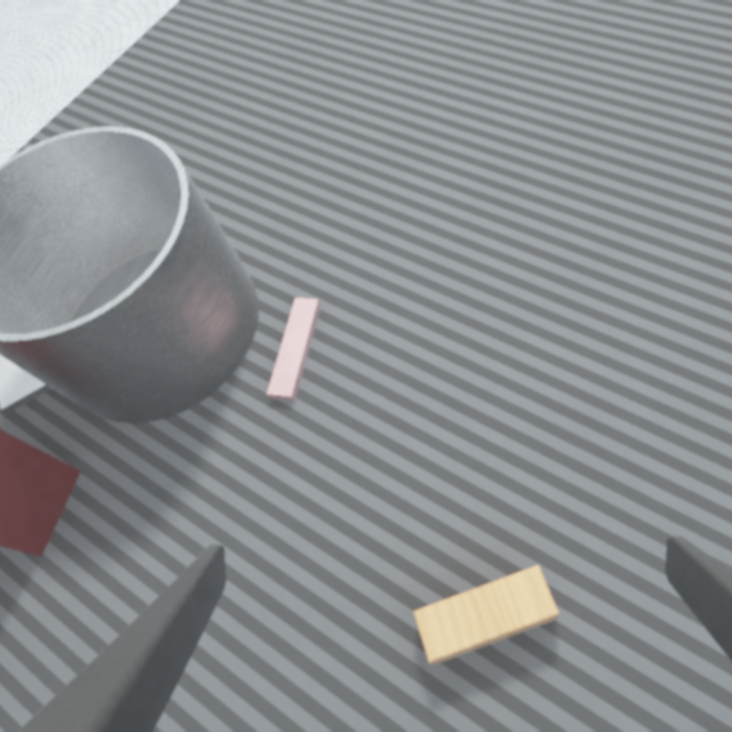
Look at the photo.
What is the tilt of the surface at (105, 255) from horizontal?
Roughly 89°.

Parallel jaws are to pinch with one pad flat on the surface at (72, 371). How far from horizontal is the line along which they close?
Roughly 0°.

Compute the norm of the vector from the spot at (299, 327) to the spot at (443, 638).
Roughly 8 inches.

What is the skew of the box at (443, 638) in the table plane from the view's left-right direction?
Roughly 16°.

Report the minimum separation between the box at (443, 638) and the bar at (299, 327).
Roughly 5 inches.

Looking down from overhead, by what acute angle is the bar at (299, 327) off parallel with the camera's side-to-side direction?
Roughly 78°.

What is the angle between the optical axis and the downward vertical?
Roughly 30°.

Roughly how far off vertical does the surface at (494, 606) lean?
Roughly 90°.

